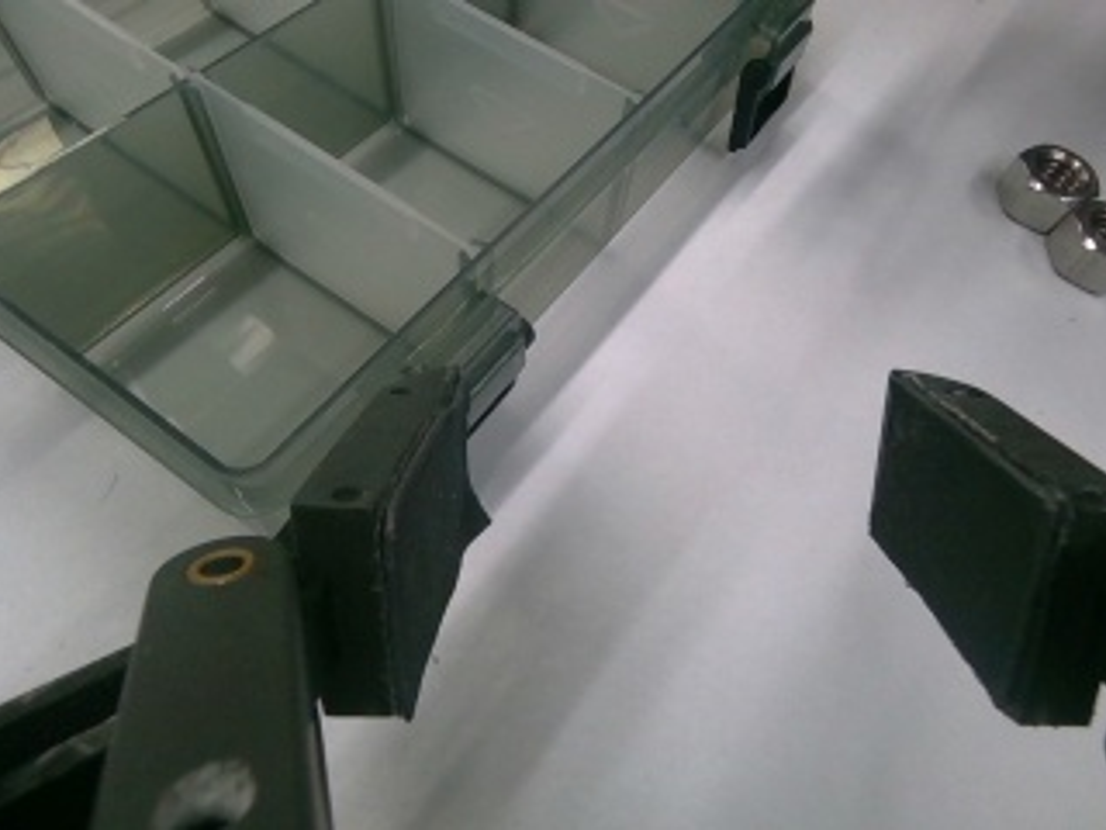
Looking at the nut at [1048, 181], how wide is it? Give it in metres.

0.022 m.

